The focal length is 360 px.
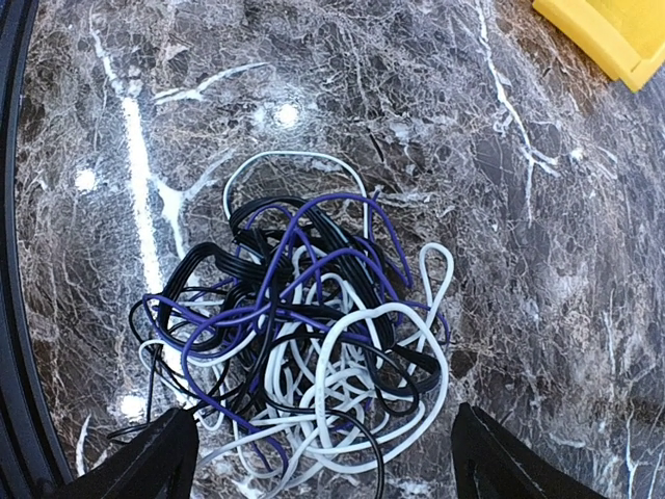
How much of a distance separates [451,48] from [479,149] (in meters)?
0.078

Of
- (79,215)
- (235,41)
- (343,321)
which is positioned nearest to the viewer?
(343,321)

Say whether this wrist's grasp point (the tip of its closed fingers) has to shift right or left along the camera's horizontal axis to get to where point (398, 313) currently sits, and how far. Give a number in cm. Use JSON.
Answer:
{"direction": "right", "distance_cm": 3.8}

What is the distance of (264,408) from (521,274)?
16.1cm

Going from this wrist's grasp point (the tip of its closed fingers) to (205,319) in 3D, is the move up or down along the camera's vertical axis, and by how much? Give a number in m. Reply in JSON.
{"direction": "up", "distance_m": 0.021}

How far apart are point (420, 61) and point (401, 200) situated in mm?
98

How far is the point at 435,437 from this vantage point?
6.73 inches

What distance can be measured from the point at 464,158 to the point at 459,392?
134 mm

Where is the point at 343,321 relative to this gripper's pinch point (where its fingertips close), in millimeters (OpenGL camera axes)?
(8, 21, -57)

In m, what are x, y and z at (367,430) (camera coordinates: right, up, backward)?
(0.022, -0.091, -0.163)

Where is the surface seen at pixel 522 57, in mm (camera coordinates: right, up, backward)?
(150, 145, -212)

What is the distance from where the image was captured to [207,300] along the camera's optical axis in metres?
0.171

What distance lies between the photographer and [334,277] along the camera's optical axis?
0.538 feet

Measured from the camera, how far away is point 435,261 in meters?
0.184

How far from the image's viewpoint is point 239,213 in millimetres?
171

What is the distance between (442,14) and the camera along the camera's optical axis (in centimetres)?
21.1

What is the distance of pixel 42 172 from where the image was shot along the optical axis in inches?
6.77

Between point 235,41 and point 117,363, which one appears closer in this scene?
point 117,363

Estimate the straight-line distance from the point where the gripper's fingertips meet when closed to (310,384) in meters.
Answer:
0.074

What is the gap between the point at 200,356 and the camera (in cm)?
16.1

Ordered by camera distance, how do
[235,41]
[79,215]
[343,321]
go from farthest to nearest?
[235,41] → [79,215] → [343,321]

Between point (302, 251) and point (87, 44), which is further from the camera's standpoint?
point (87, 44)

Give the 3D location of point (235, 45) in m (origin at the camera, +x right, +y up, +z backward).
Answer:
(-0.055, 0.128, -0.193)

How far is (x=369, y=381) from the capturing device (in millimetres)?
167

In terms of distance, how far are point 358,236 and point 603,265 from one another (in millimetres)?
179

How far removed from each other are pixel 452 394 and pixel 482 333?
0.124 ft

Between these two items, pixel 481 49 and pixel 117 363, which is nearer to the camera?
pixel 117 363
